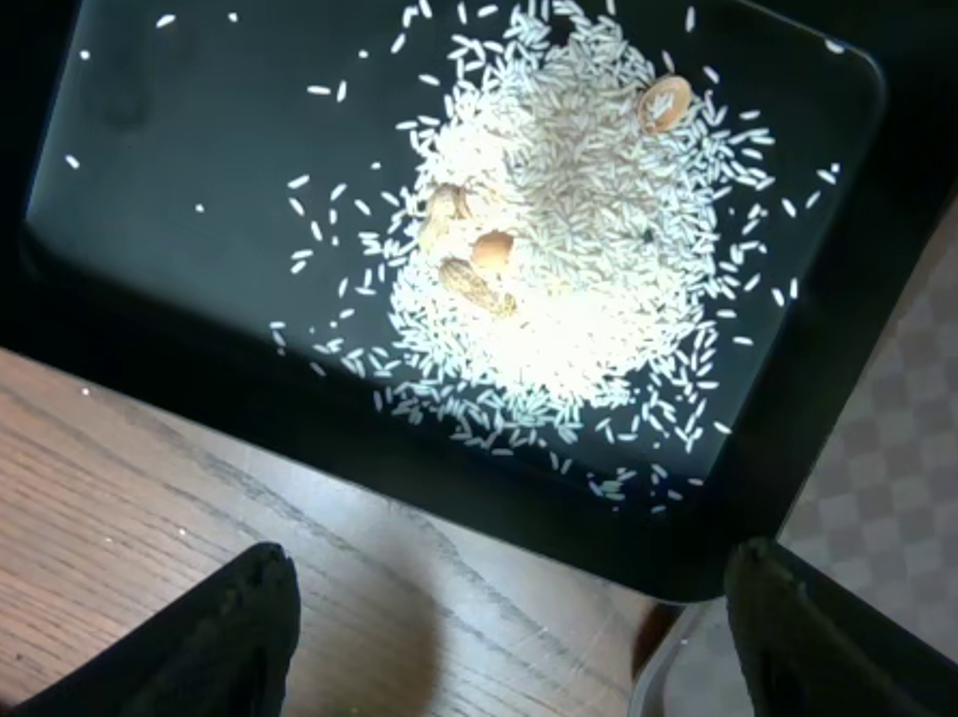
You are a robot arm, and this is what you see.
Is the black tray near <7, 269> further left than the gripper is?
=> yes
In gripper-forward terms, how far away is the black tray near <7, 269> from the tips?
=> about 142 millimeters
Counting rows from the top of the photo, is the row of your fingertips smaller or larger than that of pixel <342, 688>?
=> smaller
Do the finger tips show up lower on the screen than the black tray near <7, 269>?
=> yes
